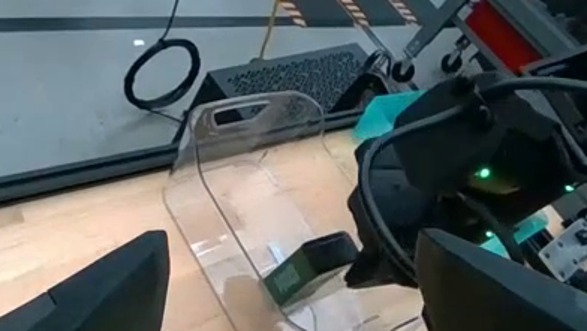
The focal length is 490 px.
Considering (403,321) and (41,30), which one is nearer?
(403,321)

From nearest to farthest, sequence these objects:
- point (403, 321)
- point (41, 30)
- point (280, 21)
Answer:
point (403, 321), point (41, 30), point (280, 21)

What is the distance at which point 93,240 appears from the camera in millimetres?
417

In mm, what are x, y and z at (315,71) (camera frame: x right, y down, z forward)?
(53, -245, 1281)

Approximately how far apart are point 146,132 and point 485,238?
1.421 m

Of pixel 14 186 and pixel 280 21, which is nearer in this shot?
pixel 14 186

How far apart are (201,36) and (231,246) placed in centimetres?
175.6

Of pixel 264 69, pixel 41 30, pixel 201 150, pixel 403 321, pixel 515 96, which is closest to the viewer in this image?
pixel 515 96

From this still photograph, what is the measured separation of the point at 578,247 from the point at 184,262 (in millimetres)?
636

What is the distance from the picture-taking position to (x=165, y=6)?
2095mm

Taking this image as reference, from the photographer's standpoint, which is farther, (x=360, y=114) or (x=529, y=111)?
(x=360, y=114)

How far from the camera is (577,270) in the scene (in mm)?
750

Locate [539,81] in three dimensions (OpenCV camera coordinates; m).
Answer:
(0.137, -0.047, 0.287)

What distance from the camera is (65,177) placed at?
42.3 cm

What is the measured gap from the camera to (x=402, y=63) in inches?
105.11

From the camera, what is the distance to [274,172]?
0.588 m

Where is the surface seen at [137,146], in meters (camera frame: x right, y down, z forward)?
(-0.520, -0.065, 1.564)

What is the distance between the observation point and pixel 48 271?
0.379 metres

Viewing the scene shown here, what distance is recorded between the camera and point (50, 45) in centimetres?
163.0

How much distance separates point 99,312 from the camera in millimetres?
68

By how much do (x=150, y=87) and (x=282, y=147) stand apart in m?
1.222

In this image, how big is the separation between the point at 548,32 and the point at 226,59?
4.493 ft

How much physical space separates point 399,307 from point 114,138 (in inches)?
48.21
